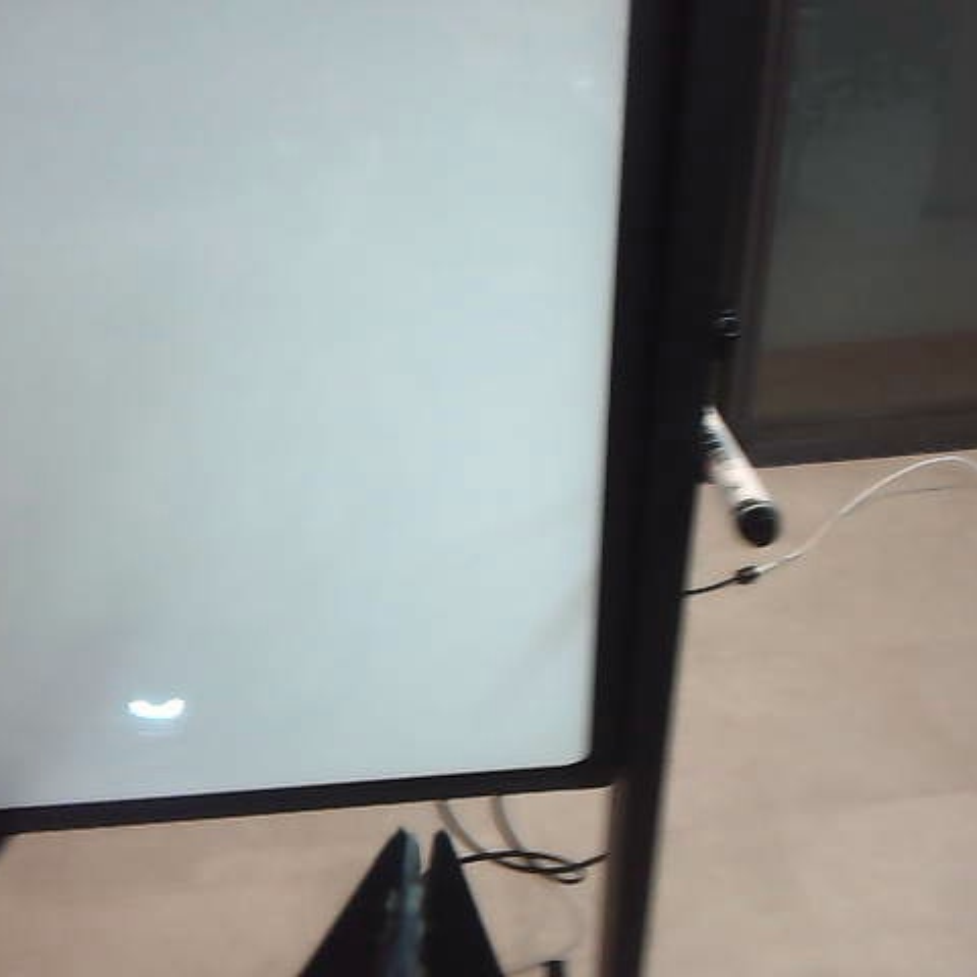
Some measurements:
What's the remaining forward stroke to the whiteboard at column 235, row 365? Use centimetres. Close to 24.8 centimetres.
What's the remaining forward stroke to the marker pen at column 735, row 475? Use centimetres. About 23.6 centimetres.
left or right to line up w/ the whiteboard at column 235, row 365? The answer is left.
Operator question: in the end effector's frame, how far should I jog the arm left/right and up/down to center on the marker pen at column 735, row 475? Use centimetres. To center the marker pen at column 735, row 475 on the tool axis, the gripper moves 8.9 centimetres right and 9.5 centimetres down.
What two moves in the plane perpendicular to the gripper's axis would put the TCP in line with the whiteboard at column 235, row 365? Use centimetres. It's 9.6 centimetres left and 5.8 centimetres down in the gripper's frame.
